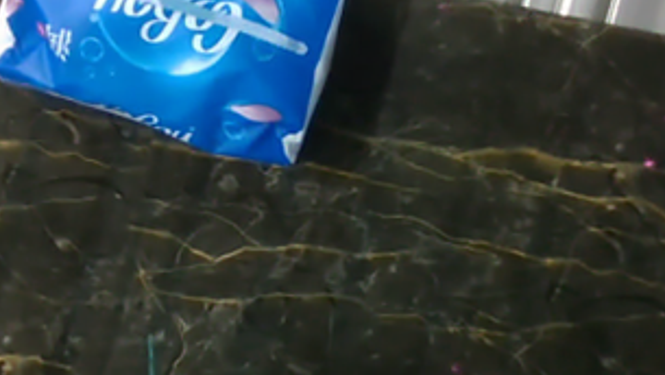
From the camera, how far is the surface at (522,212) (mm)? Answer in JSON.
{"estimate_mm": 465}

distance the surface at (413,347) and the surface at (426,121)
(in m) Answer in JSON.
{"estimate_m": 0.105}

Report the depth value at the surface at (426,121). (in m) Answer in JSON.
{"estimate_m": 0.461}

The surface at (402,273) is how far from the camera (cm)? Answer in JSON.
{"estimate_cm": 45.9}

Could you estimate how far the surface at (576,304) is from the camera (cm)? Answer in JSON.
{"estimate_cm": 46.7}

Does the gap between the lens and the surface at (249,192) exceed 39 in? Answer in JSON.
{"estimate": false}

